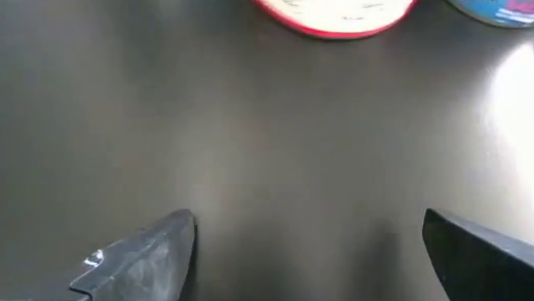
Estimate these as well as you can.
left or right the blue-sided can: right
depth of the blue-sided can: 14.8 cm
